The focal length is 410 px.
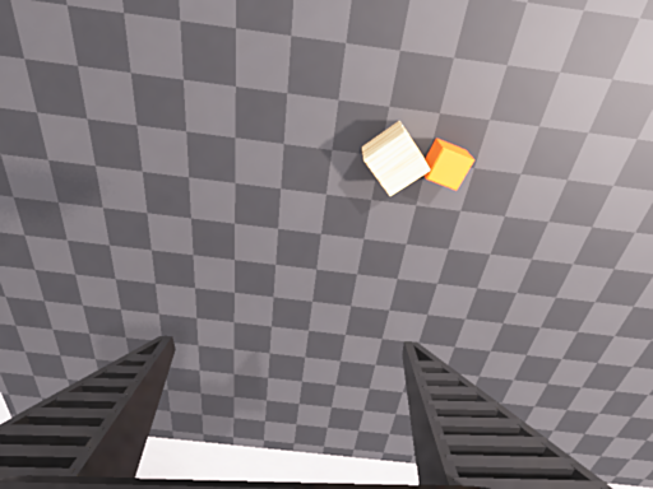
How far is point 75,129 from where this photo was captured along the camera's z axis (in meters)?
0.21

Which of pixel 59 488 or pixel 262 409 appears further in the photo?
pixel 262 409

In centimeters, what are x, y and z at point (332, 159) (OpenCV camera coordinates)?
(0.3, -4.6, 21.9)

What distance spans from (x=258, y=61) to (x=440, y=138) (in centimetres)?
9.9

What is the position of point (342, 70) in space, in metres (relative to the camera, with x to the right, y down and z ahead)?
(0.008, -0.084, 0.196)

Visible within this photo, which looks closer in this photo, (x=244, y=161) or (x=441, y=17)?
(x=441, y=17)

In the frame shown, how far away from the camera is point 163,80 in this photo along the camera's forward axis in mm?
201

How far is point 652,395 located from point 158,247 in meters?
0.37

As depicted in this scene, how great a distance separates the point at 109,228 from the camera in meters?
0.24

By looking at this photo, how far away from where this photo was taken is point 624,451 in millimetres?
338

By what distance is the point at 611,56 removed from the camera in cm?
19.0

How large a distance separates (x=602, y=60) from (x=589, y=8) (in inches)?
0.98

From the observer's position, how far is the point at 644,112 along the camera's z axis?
20.2 centimetres

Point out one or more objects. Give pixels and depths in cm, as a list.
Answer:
- cube (394, 158): 19.4 cm
- block (448, 164): 20.1 cm

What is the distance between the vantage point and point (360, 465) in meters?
1.49

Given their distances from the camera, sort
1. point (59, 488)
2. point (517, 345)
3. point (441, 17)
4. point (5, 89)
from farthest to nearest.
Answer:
point (517, 345)
point (5, 89)
point (441, 17)
point (59, 488)

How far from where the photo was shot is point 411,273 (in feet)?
0.83

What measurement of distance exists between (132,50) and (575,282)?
0.926 ft
